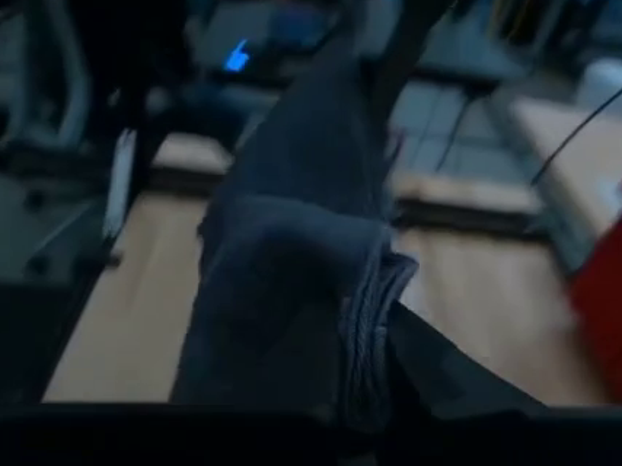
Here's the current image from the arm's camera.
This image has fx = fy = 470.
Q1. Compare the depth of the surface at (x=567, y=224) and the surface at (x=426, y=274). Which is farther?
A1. Farther: the surface at (x=567, y=224)

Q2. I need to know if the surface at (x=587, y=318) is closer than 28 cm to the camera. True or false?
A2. false

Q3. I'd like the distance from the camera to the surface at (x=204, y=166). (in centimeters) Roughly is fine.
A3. 84 cm or so.

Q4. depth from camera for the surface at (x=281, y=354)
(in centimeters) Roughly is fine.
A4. That's 7 cm.

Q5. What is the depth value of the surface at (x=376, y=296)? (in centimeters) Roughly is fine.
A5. Around 9 cm.

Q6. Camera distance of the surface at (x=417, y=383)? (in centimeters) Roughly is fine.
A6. Maybe 7 cm.

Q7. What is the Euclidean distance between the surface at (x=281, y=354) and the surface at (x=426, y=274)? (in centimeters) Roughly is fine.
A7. About 71 cm, straight-line.

